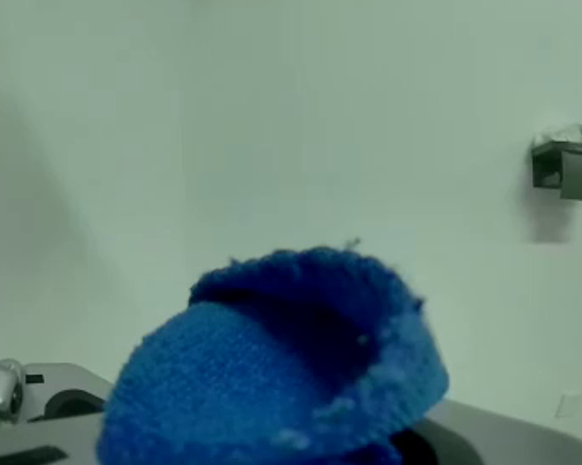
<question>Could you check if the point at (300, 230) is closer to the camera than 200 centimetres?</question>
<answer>yes</answer>
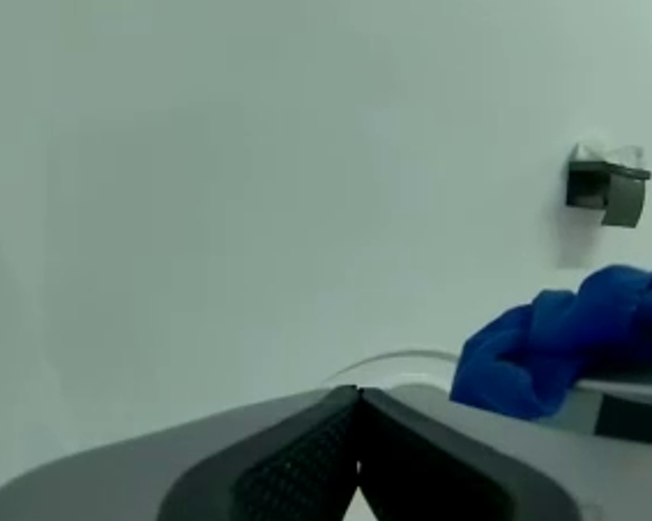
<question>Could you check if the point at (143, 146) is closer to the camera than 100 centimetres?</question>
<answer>yes</answer>
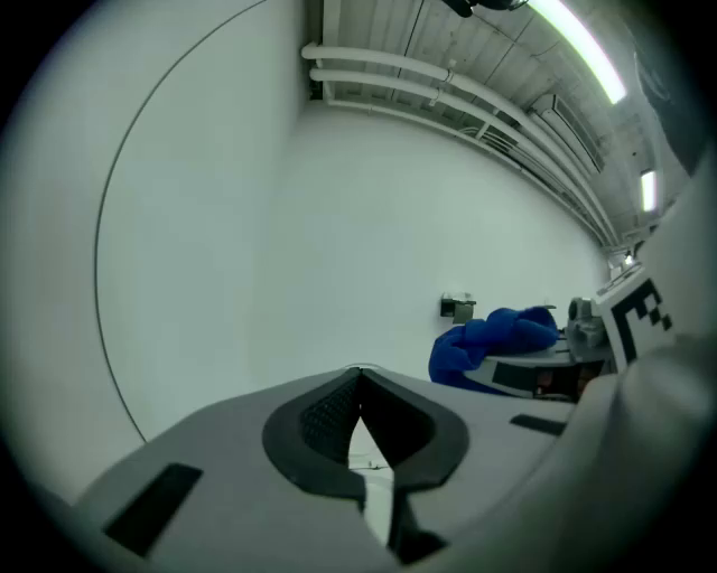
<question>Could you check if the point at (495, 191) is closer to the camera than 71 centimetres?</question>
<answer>no</answer>
